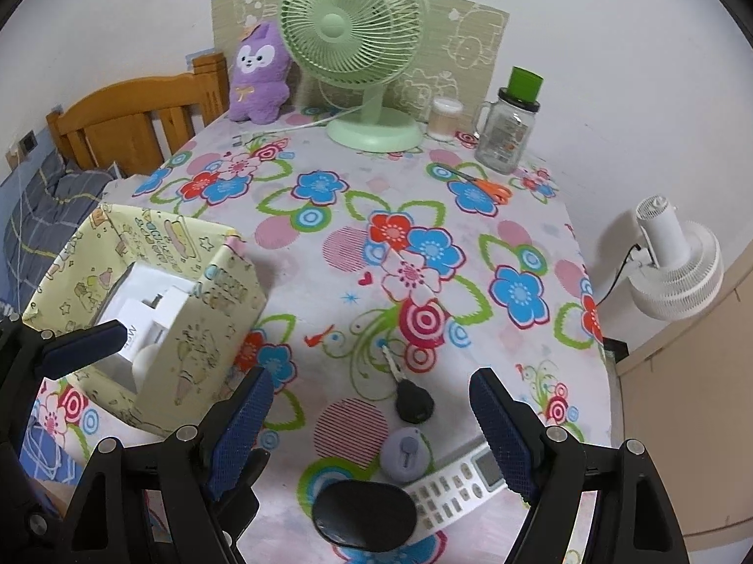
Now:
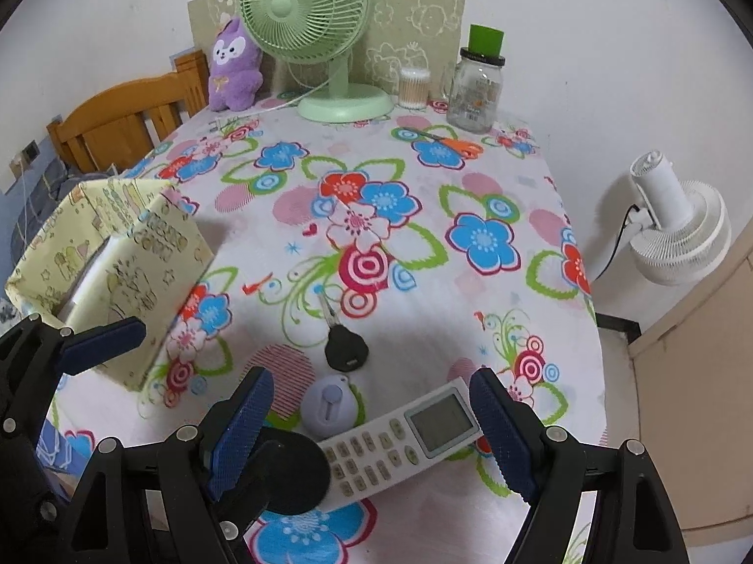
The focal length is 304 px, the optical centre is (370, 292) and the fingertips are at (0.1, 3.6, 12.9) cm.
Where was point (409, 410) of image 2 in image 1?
[475, 455]
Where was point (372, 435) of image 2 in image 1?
[447, 478]
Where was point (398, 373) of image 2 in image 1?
[460, 422]
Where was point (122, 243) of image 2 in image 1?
[190, 306]
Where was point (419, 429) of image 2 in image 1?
[482, 469]
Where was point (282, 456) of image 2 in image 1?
[365, 501]
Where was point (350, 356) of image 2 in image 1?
[419, 410]
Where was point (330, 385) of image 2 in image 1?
[405, 437]
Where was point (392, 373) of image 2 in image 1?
[455, 422]
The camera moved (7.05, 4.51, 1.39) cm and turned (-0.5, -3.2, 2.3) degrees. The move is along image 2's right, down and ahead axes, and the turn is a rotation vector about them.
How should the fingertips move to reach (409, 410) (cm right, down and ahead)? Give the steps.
Match in image 1: (475, 455)
Lens distortion: too large to triangulate
Depth ≈ 17.9 cm
Right of the camera ≈ 2.4 cm
Down from the camera ≈ 7.4 cm
From the fingertips = (right, down, depth) - fingertips = (2.4, 7.4, 17.9) - (0.1, 3.6, 12.9) = (2.3, 3.8, 5.0) cm
If I closed now, would that point be between the fingertips? no
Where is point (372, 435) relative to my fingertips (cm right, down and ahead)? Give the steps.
Match in image 1: (447, 478)
Lens distortion: too large to triangulate
Depth ≈ 17.0 cm
Right of the camera ≈ 0.1 cm
Down from the camera ≈ 8.7 cm
From the fingertips = (right, down, depth) - fingertips = (0.1, 8.7, 17.0) - (0.1, 3.6, 12.9) = (0.0, 5.1, 4.1) cm
If I closed now, would that point be between the fingertips? no
